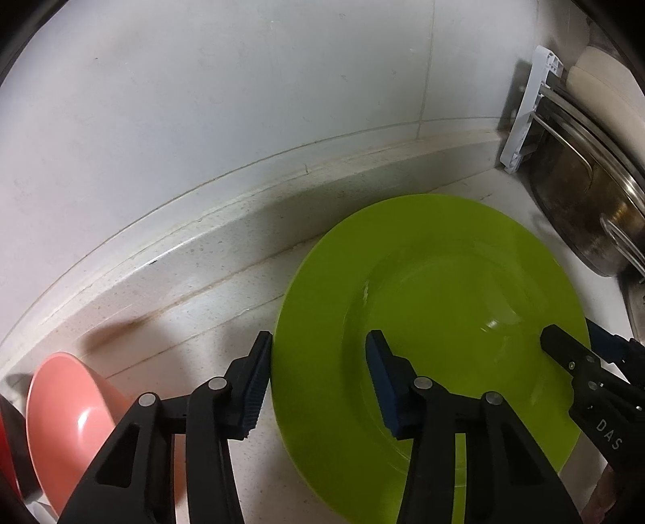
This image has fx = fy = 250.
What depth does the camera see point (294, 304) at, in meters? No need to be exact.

Approximately 0.12 m

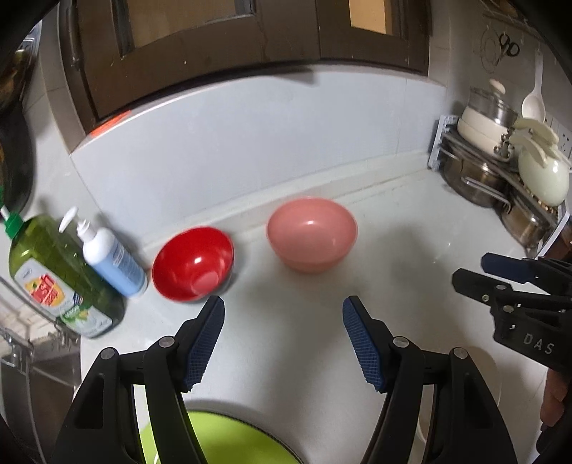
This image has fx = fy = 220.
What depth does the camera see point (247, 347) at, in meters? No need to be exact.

Approximately 0.25 m

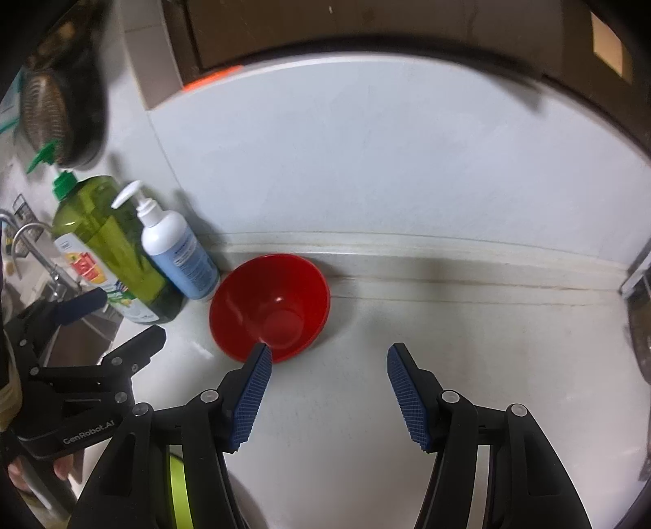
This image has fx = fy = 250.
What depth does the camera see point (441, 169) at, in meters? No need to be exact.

Approximately 0.19 m

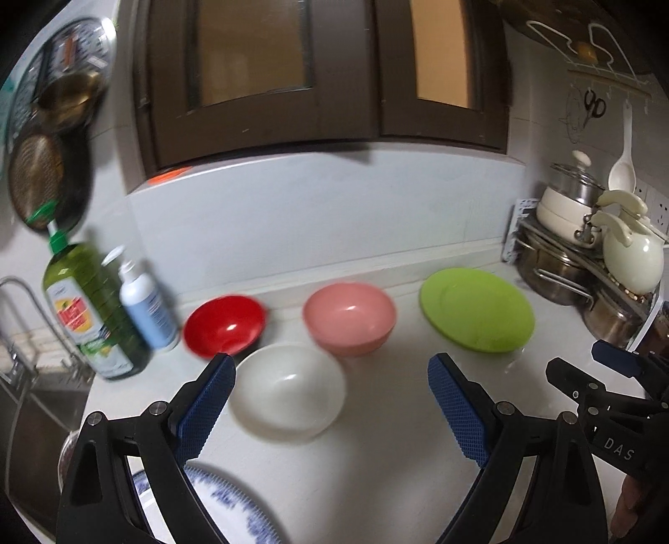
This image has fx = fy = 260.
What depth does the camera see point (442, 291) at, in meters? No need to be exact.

Approximately 0.44 m

